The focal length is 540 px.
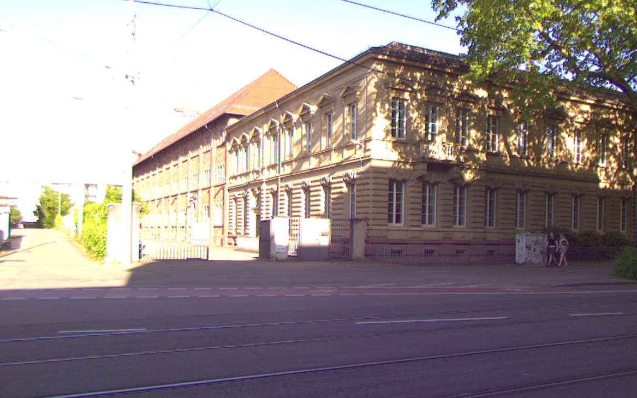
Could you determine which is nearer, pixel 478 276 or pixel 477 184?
pixel 478 276

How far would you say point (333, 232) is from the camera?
99.6 feet

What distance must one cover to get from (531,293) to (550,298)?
2.63 feet

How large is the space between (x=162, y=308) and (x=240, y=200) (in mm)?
35512

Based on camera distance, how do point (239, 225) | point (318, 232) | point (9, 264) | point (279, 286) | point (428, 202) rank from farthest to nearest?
point (239, 225) → point (428, 202) → point (318, 232) → point (9, 264) → point (279, 286)

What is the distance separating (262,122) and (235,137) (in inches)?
245

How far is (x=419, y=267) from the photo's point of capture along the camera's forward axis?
72.9 ft

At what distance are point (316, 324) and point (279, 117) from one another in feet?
97.9

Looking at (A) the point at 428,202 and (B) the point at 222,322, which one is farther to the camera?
(A) the point at 428,202

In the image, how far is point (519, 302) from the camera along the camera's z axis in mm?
11708

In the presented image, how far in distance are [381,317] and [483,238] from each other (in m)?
22.9

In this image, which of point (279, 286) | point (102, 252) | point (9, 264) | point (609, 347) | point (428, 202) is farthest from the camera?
point (428, 202)

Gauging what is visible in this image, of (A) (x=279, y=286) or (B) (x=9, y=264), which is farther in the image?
(B) (x=9, y=264)

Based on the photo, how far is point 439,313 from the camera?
994 cm

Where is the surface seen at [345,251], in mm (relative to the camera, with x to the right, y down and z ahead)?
(1487, 2782, 29363)

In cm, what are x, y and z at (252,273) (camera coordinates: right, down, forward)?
(-224, 245, 1828)

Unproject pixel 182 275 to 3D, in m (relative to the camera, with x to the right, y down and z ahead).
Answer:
(-4.33, 2.33, 17.06)

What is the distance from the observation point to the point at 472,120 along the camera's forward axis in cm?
3071

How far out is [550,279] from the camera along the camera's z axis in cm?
1834

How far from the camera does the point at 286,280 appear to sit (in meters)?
16.3

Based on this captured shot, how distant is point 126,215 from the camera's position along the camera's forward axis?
844 inches

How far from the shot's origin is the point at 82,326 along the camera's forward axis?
8.11m

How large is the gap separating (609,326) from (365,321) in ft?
13.1
